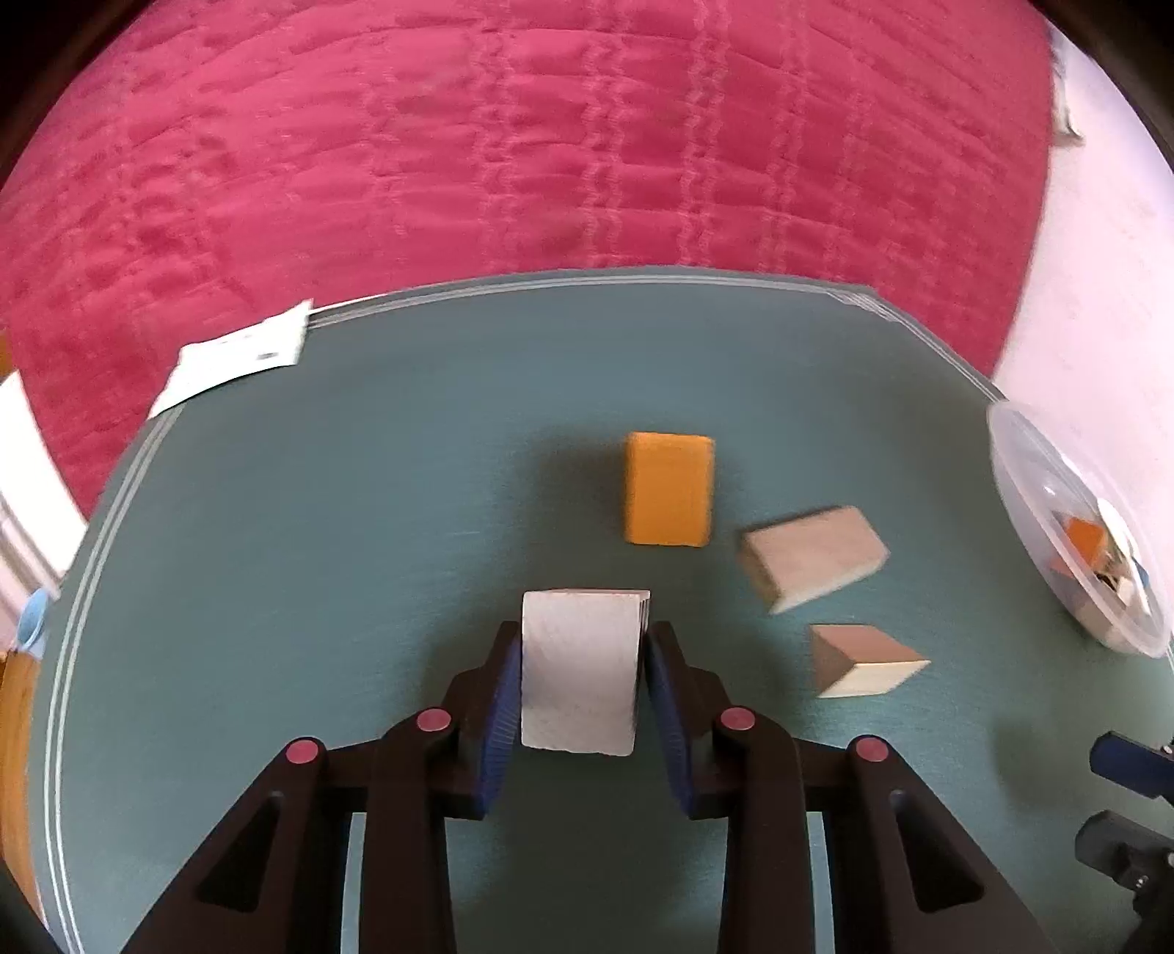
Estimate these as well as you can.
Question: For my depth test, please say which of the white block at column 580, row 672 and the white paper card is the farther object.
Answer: The white paper card

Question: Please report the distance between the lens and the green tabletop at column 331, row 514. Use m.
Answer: 0.18 m

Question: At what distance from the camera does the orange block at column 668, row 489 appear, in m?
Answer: 0.17 m

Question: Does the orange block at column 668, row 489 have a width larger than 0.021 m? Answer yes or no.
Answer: Yes

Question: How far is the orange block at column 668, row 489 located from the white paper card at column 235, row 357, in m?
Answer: 0.35 m

